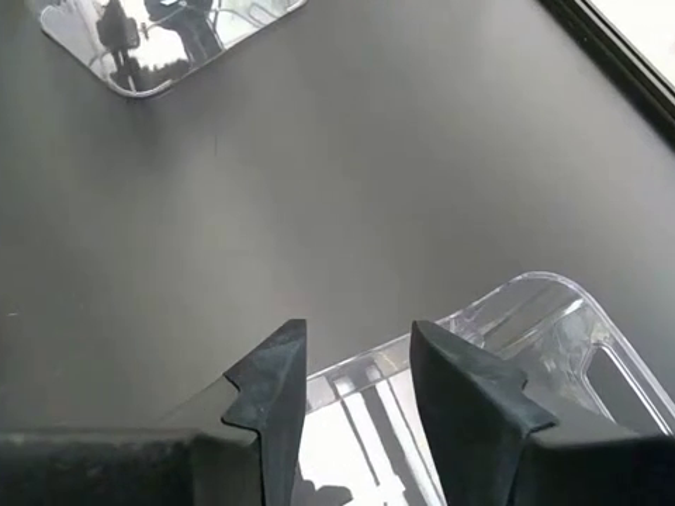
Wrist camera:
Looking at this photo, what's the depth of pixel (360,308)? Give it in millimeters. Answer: 319
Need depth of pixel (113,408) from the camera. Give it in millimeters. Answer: 265
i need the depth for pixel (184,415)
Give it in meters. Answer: 0.061
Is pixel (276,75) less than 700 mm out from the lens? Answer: Yes
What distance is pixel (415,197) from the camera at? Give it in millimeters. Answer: 369
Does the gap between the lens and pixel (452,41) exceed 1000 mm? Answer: No
